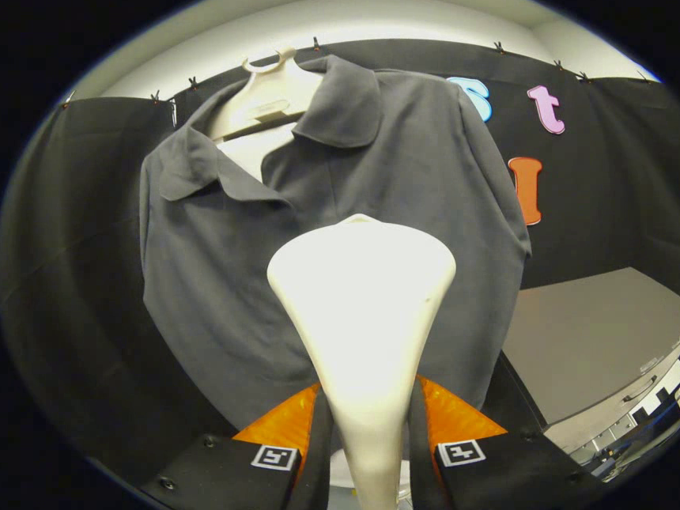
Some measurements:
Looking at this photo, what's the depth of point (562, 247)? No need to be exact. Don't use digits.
seventy-six centimetres

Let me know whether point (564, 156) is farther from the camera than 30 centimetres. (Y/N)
Y

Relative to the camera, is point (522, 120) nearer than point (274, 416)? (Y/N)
N

